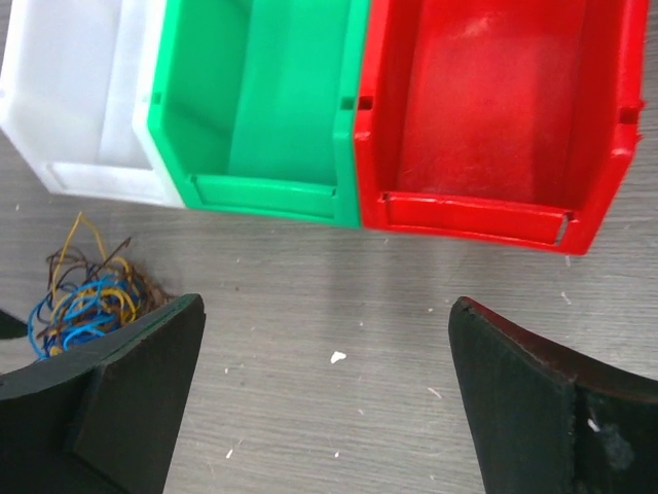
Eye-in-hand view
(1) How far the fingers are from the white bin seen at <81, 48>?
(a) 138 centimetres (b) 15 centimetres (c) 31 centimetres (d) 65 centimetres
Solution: c
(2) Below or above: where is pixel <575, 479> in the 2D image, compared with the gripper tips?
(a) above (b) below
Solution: b
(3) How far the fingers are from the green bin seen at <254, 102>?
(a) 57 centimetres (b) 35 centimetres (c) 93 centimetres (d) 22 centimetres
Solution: d
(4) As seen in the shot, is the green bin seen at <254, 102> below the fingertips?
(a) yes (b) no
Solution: b
